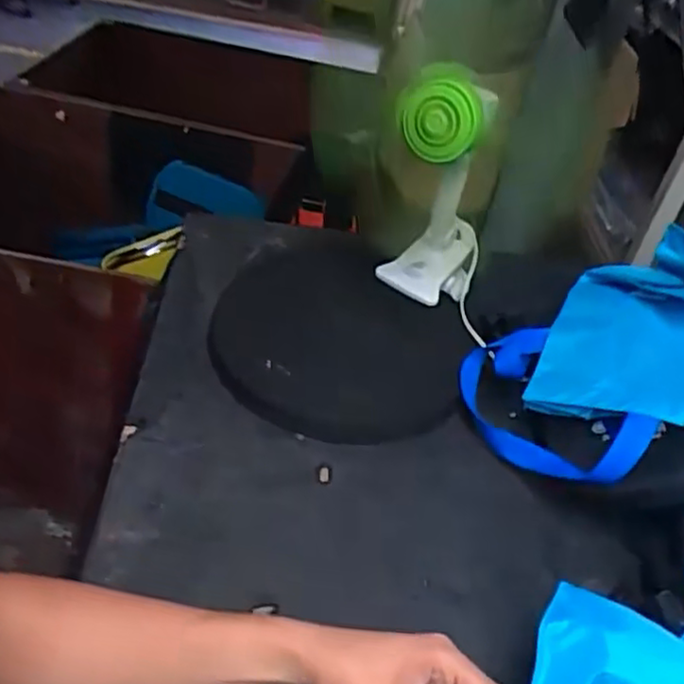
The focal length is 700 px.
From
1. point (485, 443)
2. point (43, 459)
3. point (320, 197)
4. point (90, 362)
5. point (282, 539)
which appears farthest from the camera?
point (320, 197)

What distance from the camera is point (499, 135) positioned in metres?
1.016

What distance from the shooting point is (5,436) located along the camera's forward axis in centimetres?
125.2

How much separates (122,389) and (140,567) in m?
0.642

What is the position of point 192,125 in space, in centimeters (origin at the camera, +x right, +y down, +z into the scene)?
(-32.5, -47.0, 152.4)

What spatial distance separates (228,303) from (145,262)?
66.8 cm

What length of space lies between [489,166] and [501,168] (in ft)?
0.126

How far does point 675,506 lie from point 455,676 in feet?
0.982

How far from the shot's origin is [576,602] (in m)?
0.460

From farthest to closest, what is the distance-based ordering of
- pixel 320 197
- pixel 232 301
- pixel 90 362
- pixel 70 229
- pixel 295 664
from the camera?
pixel 70 229 → pixel 320 197 → pixel 90 362 → pixel 232 301 → pixel 295 664

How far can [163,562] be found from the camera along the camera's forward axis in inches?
21.42

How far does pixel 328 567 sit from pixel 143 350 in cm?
61.7

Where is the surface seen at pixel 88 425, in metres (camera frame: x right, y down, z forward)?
(-0.435, 0.143, 1.207)

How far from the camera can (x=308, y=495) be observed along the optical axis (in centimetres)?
62.1

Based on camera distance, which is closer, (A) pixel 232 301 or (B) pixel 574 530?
(B) pixel 574 530

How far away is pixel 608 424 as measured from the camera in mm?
646

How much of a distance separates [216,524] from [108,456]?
28.23 inches

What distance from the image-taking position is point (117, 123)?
4.927 ft

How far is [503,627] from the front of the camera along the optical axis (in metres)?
0.542

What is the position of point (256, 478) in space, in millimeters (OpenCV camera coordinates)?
(-76, 122, 627)

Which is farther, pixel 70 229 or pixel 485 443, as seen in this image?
pixel 70 229

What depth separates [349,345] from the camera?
0.742 meters
